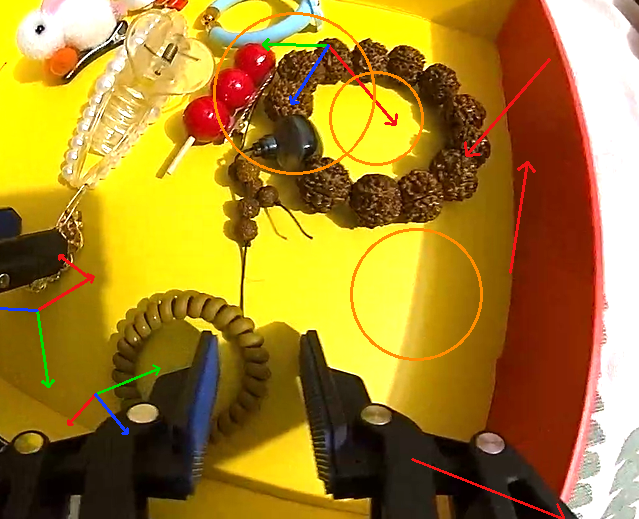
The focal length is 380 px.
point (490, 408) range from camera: 13cm.
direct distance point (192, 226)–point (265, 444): 9cm.
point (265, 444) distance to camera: 12cm.
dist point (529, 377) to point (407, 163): 10cm.
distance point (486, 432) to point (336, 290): 8cm.
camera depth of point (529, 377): 11cm.
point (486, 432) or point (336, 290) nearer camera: Point (486, 432).
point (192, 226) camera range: 14cm.
